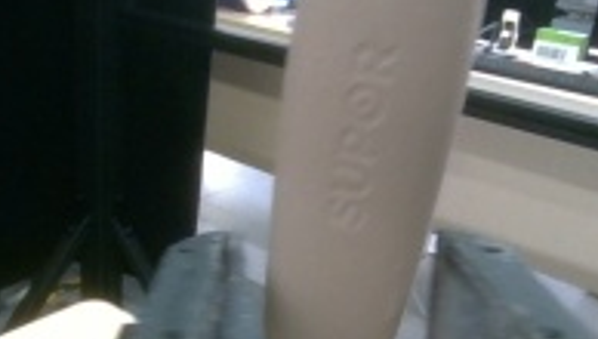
what is distance of the point at (537, 201) to the camera
Roughly is fine. 1.5m.
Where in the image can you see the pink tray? Not found.
farther from camera: the point at (161, 57) than the beige handle @ (365, 180)? Yep.
I need to know: is the point at (100, 81) over 0.7m from the camera? Yep.
